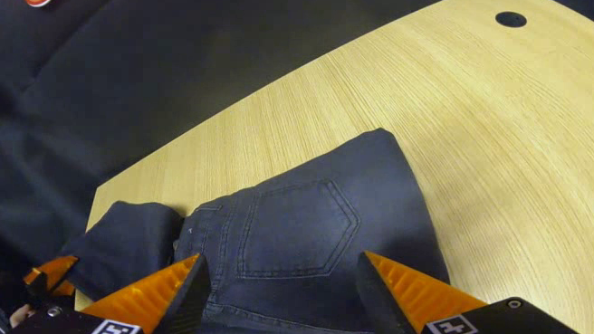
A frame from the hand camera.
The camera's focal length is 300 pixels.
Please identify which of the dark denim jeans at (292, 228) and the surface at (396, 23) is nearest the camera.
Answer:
The dark denim jeans at (292, 228).
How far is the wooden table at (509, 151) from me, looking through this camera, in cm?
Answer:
About 24.7 centimeters.
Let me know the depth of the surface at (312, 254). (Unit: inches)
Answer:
About 9.8 inches.
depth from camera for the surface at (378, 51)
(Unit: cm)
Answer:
About 41.7 centimeters.
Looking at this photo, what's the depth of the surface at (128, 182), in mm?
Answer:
About 563 millimeters.
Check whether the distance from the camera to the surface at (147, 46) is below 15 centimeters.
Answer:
No.
